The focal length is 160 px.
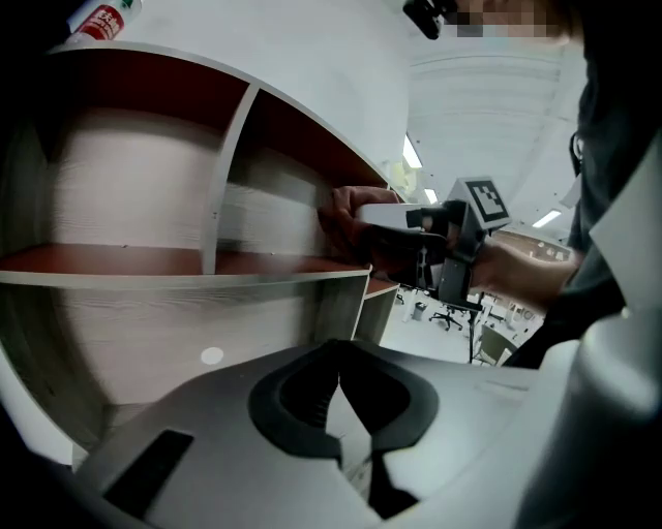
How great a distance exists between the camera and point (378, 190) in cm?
18.2

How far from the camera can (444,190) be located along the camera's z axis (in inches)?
117.98

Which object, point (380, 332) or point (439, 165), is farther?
point (439, 165)

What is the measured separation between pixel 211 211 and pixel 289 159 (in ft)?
0.774

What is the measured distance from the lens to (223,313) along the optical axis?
0.267 m

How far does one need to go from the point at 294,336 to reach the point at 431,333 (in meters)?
2.426

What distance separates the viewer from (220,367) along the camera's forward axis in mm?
276

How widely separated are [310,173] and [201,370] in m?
0.512

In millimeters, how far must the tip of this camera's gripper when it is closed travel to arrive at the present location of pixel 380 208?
136

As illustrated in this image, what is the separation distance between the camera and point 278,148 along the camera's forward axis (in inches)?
9.76

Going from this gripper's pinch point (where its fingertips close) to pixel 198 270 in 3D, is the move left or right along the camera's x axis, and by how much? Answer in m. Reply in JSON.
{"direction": "left", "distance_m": 0.151}

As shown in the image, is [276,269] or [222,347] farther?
[222,347]

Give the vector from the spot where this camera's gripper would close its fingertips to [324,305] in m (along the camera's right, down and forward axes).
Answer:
(-0.031, 0.069, 0.340)

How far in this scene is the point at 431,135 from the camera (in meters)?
1.565

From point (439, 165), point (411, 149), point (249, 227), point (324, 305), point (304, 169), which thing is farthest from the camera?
point (439, 165)

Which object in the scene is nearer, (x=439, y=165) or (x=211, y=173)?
(x=211, y=173)

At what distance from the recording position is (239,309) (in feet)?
0.951

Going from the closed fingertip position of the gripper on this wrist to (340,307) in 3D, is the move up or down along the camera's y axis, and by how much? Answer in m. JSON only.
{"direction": "down", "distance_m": 0.063}

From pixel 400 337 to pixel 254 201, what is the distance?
2.176 m

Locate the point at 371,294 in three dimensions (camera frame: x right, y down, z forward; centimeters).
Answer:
(10.6, 8.3, 40.6)

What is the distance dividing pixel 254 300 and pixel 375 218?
11.37 inches

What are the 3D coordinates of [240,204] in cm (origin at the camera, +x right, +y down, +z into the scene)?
(-16.4, -10.8, 24.6)

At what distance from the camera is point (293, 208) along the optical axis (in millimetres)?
325

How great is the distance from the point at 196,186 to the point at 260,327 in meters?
0.313

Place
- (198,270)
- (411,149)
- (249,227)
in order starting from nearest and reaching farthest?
(198,270), (249,227), (411,149)

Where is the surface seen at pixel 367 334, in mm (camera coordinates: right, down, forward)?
(153, 304, 631)

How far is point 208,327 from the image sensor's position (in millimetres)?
247
